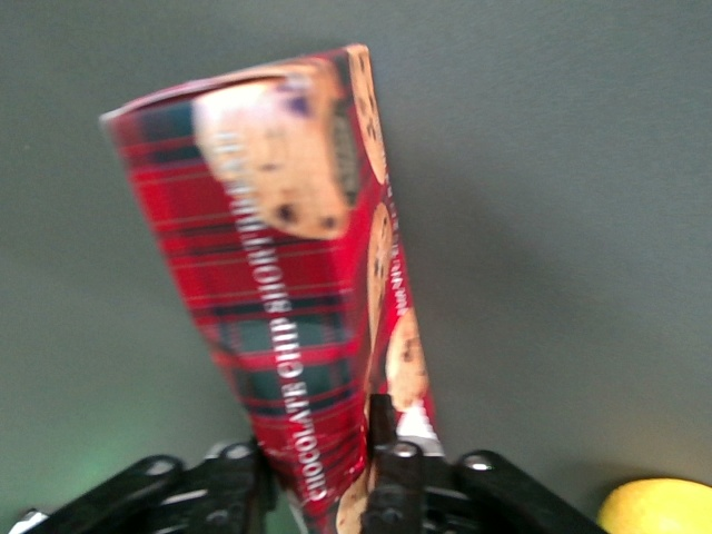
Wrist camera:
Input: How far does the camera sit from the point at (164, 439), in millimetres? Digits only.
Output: 262
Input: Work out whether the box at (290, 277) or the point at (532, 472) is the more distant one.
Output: point at (532, 472)
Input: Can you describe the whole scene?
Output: A black gripper holds a red plaid package of chocolate chip shortbread, decorated with pictures of cookies, at a tilt. Behind it is a plain grey-green surface, and part of a yellow rounded object shows in the bottom right corner. The top of the package looks a little blurry.
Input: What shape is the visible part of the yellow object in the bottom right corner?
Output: It is rounded, with a smoothly curved top edge.
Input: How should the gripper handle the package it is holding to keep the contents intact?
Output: Hold it gently but securely, without squeezing hard, so the cookies inside don't get crushed.
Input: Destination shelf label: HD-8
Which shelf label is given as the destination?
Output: HD-8
